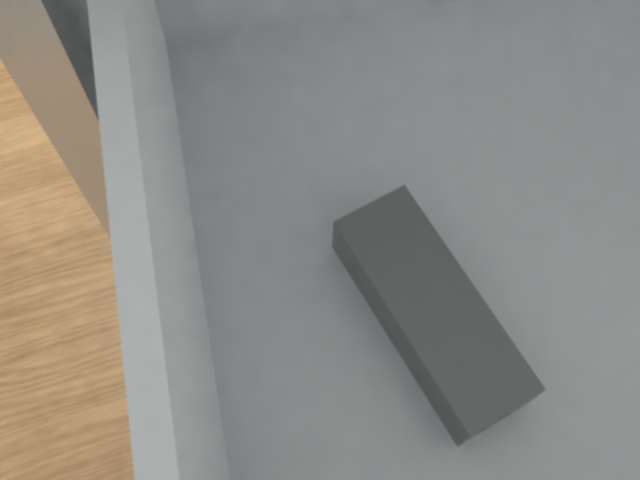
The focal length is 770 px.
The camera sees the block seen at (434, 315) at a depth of 24.8 centimeters.
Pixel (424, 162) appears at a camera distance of 29.5 centimeters.
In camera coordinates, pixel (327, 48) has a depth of 31.5 centimeters.
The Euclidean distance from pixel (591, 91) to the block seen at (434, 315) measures 12.5 centimeters.
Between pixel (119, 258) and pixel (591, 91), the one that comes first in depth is pixel (119, 258).
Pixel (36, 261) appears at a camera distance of 64.0 centimeters.
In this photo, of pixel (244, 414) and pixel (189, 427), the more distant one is pixel (244, 414).
